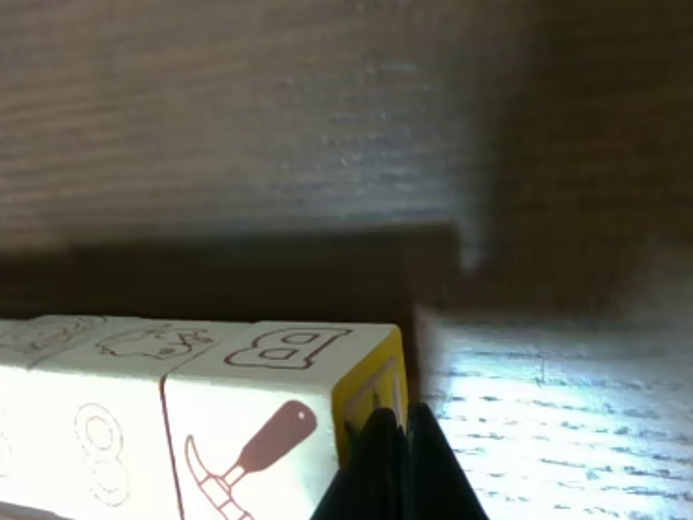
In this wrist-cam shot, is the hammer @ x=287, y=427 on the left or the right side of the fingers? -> left
